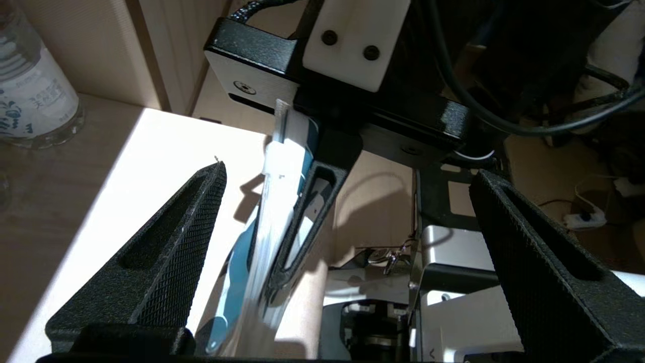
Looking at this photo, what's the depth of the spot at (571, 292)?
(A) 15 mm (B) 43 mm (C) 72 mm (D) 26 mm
C
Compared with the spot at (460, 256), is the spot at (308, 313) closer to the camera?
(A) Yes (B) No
A
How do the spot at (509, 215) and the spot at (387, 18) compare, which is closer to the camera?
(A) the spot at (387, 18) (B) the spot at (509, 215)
B
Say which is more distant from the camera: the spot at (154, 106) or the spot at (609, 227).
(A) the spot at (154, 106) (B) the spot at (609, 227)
B
